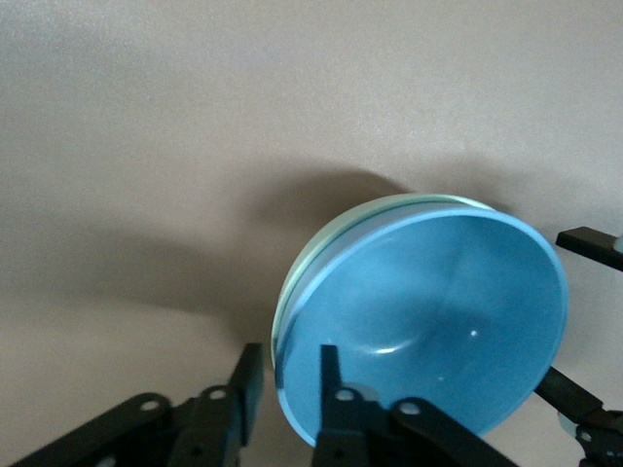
For a straight-on approach to the blue bowl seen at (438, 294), shift the end effector 8 cm right and 2 cm up.
The axial distance from the jaws to the blue bowl is 6 cm.
